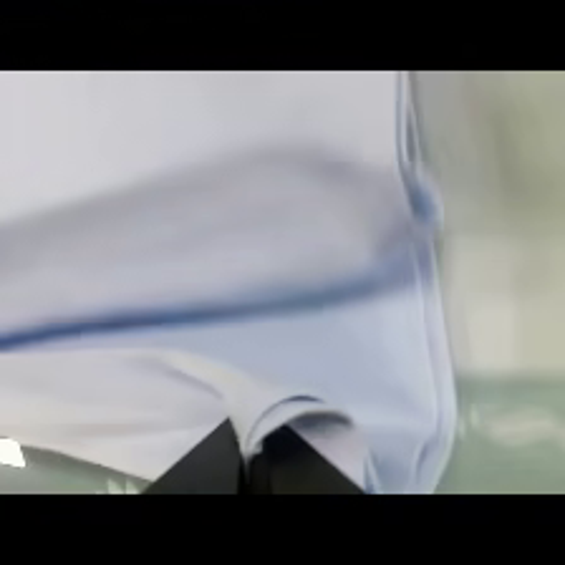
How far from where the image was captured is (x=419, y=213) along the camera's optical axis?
20.6 cm

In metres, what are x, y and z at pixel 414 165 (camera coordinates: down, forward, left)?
(-0.052, 0.201, -0.059)

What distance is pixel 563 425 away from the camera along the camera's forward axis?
19.9cm

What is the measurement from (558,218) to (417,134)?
5.3 centimetres

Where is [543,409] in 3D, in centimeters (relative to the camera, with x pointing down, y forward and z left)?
(3.3, 20.1, -10.3)

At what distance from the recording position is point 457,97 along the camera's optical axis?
0.611 feet

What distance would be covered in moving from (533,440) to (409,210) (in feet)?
0.305

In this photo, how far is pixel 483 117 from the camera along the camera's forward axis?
18.4 cm

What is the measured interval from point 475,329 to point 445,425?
42 mm

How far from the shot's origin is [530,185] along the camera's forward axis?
182 millimetres

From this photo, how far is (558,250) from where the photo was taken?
0.602 feet

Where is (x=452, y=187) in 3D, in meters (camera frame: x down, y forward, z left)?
(-0.043, 0.197, -0.070)

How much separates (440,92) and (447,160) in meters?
0.022

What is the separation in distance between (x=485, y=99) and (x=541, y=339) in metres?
0.080

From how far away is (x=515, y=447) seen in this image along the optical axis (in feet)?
0.693

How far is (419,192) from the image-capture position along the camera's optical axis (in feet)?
0.668

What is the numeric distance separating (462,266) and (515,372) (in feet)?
0.136

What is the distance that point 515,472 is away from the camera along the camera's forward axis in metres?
0.215
